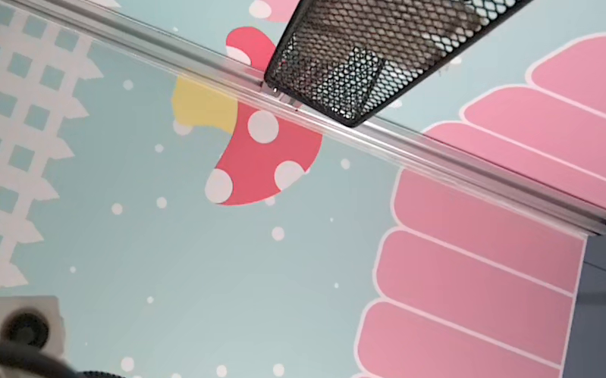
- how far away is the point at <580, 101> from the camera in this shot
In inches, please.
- ~28.1in.
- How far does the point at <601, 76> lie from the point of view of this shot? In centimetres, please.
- ~66.9cm.
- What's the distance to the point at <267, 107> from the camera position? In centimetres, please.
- ~79.5cm.
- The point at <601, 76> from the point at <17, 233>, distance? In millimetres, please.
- ~696mm.
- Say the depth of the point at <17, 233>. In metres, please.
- ~0.619m.
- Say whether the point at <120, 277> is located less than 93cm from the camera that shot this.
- Yes.
